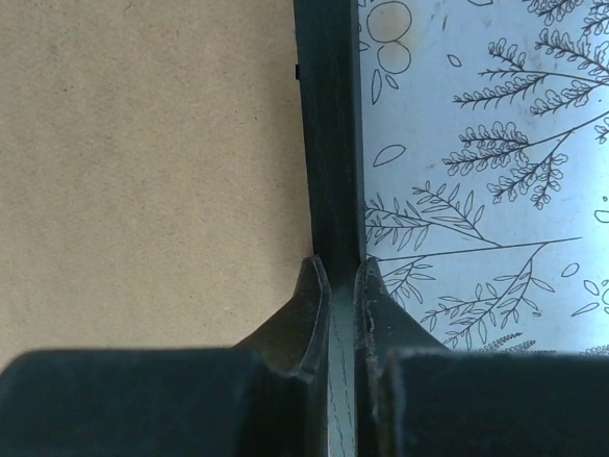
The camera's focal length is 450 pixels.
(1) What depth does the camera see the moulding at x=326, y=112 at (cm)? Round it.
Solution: Its depth is about 13 cm.
